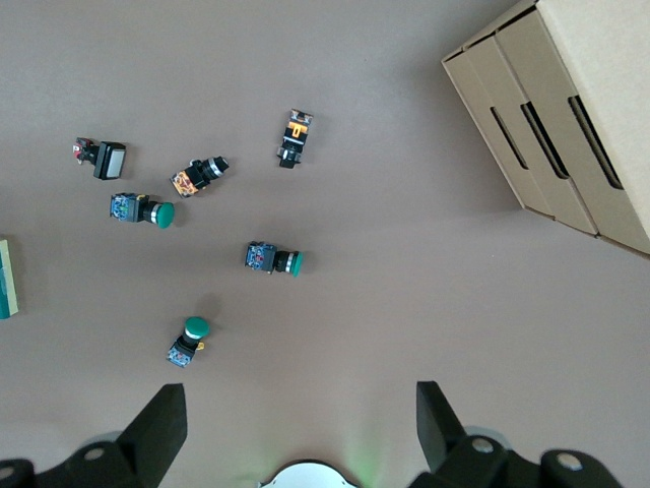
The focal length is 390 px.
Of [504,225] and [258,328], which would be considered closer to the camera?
[504,225]

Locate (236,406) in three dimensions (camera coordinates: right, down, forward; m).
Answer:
(-0.156, 0.274, 0.668)

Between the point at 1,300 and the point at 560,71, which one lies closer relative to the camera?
the point at 560,71

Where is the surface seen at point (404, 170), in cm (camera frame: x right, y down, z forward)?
(10.9, -10.6, 55.4)

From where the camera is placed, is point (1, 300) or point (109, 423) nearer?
point (1, 300)

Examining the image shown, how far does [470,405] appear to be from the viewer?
667 millimetres

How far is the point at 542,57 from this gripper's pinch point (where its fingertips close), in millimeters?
307

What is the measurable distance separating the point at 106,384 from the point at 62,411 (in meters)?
0.10

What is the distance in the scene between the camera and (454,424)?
11.6 cm

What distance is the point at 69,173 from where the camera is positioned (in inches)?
21.86

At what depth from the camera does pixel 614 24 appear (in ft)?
0.91

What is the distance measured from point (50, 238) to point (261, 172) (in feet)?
1.10

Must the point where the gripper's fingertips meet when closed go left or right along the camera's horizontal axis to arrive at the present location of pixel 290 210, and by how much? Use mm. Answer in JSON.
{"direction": "left", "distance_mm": 42}

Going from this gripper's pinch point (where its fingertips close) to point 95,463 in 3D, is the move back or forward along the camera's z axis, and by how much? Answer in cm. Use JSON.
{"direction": "back", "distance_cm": 6.5}

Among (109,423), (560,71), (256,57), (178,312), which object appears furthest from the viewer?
(109,423)

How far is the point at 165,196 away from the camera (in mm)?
565

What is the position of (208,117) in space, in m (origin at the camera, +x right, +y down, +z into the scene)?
(-0.162, -0.174, 0.533)

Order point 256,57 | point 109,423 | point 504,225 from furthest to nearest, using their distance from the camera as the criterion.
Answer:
point 109,423
point 504,225
point 256,57

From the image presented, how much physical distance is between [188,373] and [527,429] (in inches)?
23.31

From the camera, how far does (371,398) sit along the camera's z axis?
66.3 centimetres

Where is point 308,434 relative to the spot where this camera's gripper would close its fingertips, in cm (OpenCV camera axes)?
(-2.3, 27.1, 52.1)

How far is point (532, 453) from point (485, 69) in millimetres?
658

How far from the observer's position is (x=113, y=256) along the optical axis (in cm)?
59.1

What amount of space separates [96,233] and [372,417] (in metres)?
0.53

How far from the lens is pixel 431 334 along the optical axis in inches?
24.75

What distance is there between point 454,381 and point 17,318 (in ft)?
2.35

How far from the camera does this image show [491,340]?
63.1 centimetres
